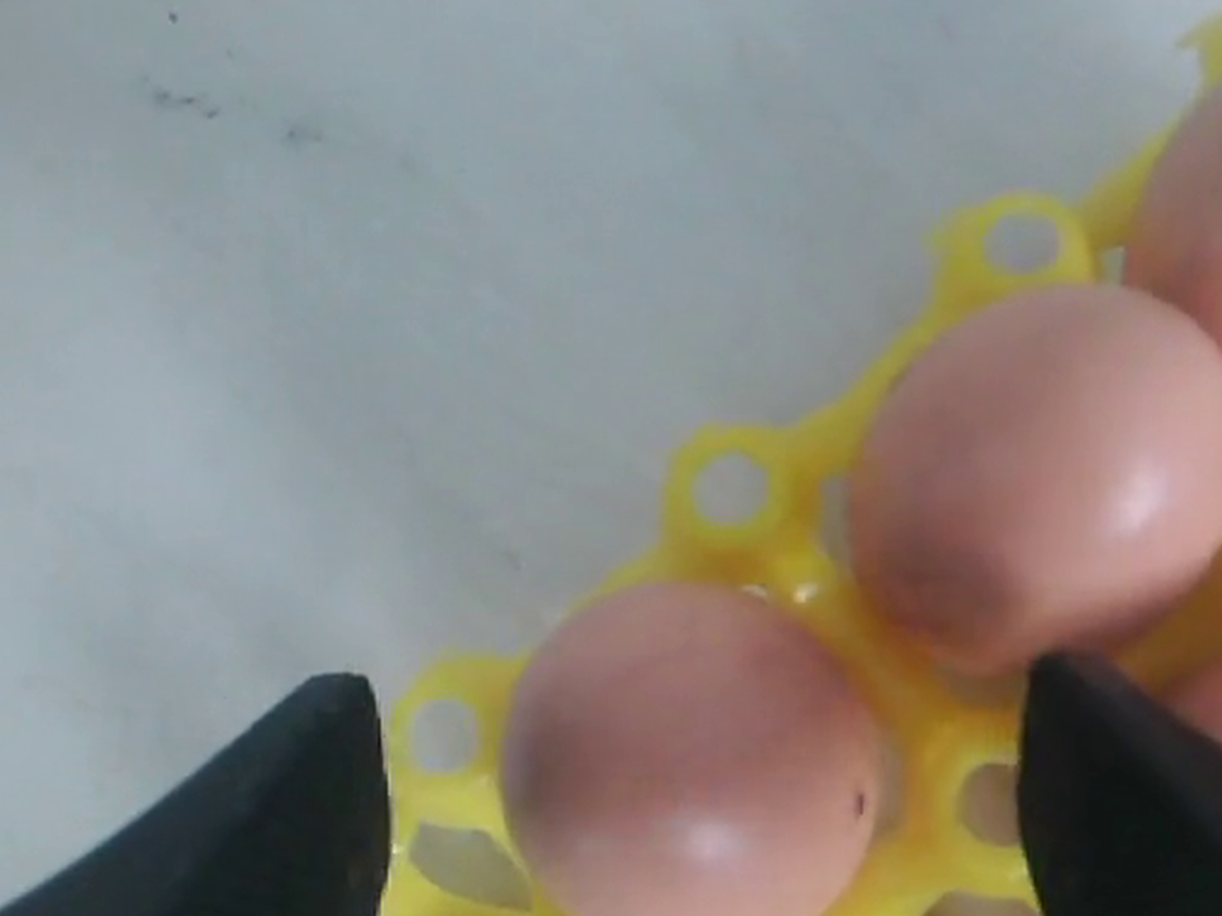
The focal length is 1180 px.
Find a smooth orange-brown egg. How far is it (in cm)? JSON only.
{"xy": [692, 767], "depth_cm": 12.3}
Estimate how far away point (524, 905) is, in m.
0.177
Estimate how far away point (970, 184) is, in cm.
20.3
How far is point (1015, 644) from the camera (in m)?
0.132
